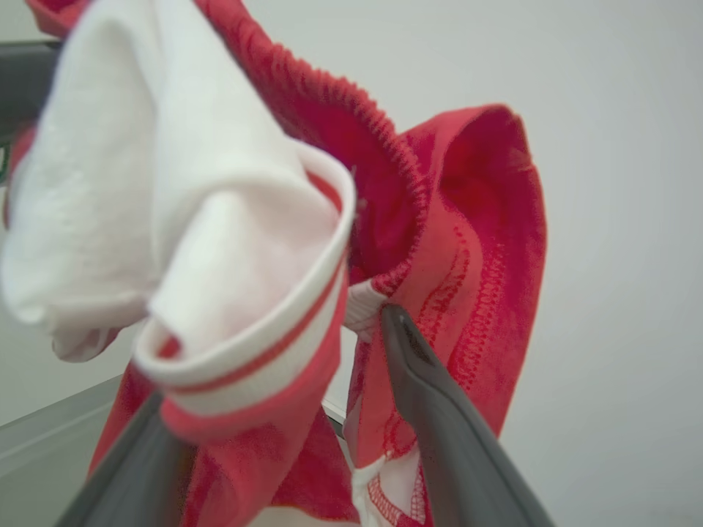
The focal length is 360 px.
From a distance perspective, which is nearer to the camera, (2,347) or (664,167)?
(664,167)

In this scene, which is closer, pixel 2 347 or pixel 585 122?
pixel 585 122

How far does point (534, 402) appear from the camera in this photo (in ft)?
1.775

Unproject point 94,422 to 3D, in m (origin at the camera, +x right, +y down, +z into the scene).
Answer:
(-0.563, 0.347, 0.695)

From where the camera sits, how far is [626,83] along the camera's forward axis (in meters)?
0.409

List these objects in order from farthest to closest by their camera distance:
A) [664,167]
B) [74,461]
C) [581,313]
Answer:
1. [74,461]
2. [581,313]
3. [664,167]

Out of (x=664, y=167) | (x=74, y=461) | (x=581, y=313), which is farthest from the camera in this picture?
(x=74, y=461)

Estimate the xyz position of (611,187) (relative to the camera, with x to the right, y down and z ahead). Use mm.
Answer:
(295, -87, 436)

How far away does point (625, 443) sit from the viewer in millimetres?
480

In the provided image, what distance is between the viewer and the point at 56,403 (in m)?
0.638

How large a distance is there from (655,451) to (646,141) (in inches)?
15.06

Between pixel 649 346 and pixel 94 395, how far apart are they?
975mm

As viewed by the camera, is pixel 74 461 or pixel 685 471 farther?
pixel 74 461

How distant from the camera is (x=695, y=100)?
0.378m

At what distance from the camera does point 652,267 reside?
0.428 meters

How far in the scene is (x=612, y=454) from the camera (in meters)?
0.493

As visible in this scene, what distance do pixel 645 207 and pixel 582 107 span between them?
0.435 ft

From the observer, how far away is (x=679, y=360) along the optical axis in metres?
0.428

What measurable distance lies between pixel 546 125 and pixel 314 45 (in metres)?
0.408

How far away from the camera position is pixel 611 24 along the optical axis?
0.405 m

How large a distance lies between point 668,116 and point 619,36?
0.097 metres

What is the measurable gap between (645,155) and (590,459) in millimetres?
408

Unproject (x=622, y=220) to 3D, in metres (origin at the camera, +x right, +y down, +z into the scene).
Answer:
(0.309, -0.049, 0.437)
